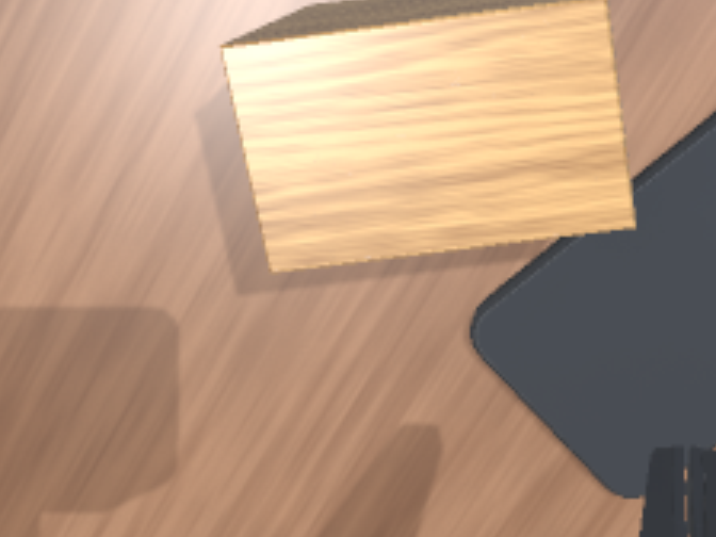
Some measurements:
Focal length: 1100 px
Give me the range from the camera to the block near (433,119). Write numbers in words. Twenty-one centimetres.
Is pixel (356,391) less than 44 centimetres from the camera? Yep.
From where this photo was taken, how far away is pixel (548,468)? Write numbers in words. Thirty centimetres.
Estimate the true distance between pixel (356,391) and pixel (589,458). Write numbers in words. Six centimetres.
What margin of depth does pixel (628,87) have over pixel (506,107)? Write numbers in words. Six centimetres.
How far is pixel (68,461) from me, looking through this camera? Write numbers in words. Thirty-three centimetres.
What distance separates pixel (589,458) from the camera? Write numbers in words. Twenty-nine centimetres.
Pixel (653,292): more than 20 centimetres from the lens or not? Yep.
